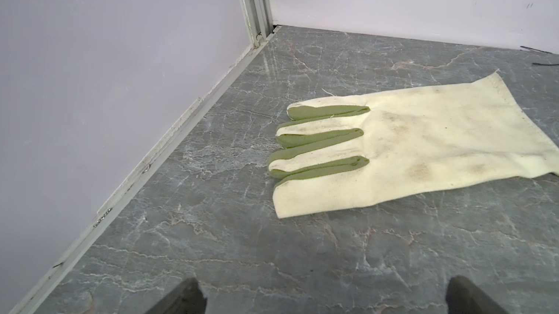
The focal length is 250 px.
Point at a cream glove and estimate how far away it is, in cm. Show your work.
Location: (376, 147)
Edge pixels: (268, 162), (535, 124)
Apparent size = sqrt((535 - 268)^2 + (162 - 124)^2) = 270 px
Real size: about 25.5 cm
Depth = focal length * real size / apparent size = 250 * 25.5 / 270 = 23.6 cm
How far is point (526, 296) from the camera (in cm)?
15.6
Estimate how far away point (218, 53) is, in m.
0.381
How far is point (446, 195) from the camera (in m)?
0.203
